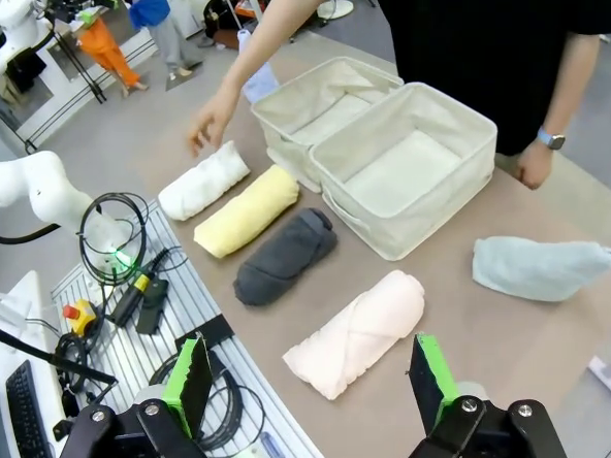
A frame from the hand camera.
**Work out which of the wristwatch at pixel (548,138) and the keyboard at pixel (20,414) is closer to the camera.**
the wristwatch

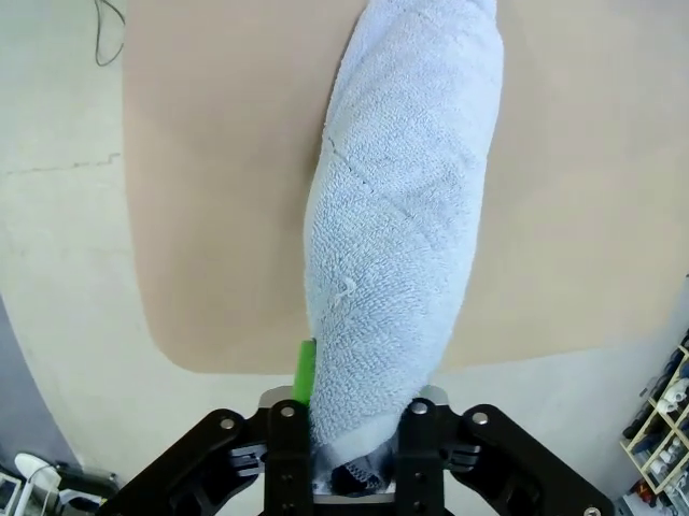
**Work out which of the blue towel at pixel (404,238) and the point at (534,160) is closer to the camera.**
the blue towel at pixel (404,238)

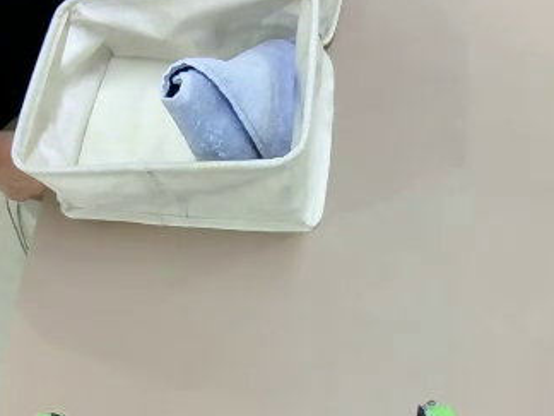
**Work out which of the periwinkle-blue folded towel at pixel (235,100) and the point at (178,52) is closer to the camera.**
the periwinkle-blue folded towel at pixel (235,100)

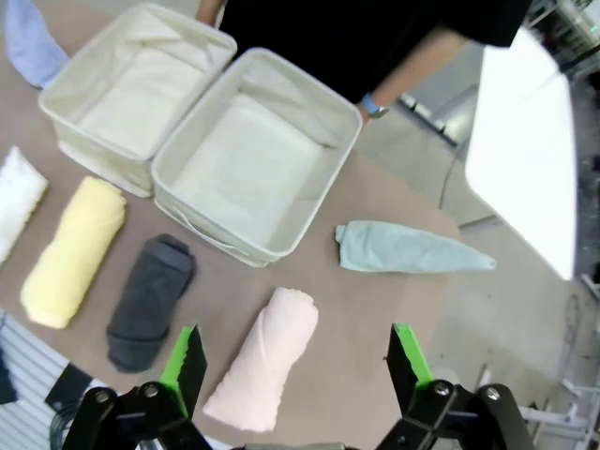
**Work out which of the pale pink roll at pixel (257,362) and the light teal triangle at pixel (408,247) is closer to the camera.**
the pale pink roll

